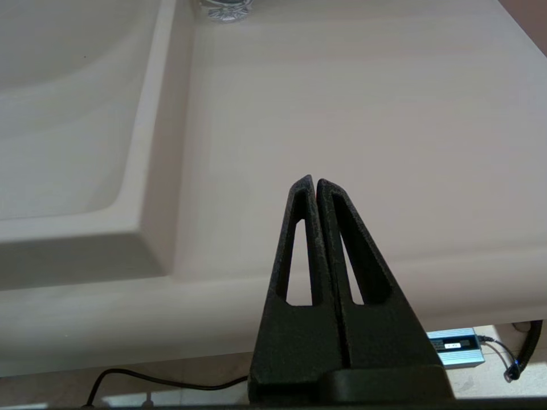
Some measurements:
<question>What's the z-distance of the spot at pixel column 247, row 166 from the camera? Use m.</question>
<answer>0.312 meters.</answer>
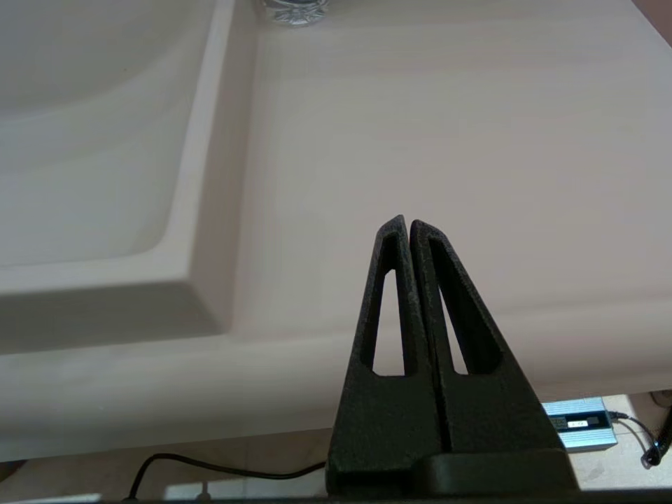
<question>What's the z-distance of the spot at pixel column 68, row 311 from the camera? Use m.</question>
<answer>0.208 meters.</answer>
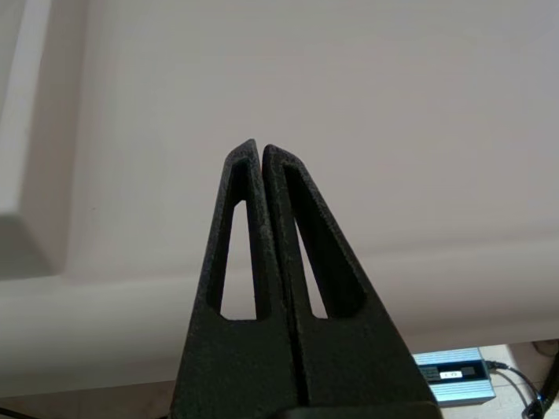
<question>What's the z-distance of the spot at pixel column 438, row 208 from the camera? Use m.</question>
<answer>0.280 meters.</answer>
